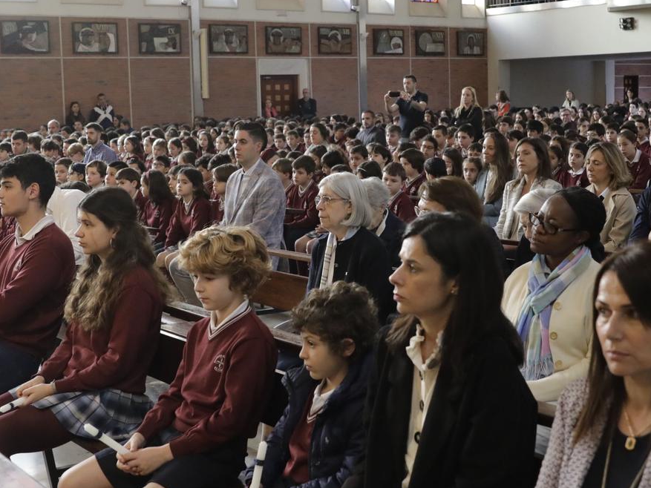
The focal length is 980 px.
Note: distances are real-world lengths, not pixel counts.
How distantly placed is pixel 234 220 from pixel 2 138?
8.27m

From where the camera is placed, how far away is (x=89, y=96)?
2080 cm

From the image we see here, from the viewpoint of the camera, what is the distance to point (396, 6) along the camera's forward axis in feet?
81.3

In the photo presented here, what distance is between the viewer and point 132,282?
371 centimetres

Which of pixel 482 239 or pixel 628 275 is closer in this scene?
pixel 628 275

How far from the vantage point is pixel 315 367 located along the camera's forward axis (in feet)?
9.02

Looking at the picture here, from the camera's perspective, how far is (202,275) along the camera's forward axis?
321 cm

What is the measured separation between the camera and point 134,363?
3683 mm

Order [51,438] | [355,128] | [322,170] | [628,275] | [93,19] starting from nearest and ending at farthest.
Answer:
[628,275] → [51,438] → [322,170] → [355,128] → [93,19]

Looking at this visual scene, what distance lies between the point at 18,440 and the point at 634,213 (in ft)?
11.7

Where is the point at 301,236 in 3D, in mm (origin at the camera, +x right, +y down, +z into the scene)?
(-191, -68, 8027)

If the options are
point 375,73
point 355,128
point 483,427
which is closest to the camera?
point 483,427

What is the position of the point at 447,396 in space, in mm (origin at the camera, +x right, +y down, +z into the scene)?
(287, 357, 2311)

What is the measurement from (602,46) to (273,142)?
1129 centimetres

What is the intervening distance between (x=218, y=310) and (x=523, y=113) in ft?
41.2

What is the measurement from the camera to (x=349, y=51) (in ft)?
79.5

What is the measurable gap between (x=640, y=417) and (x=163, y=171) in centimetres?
775

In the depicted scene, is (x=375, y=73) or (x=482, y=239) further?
(x=375, y=73)

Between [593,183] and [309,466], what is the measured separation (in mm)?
3351

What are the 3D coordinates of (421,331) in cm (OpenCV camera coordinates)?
(24, 22, 245)

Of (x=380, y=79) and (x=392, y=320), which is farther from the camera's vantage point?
(x=380, y=79)

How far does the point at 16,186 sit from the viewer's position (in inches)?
171

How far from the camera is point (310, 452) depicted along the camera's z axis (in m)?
2.80
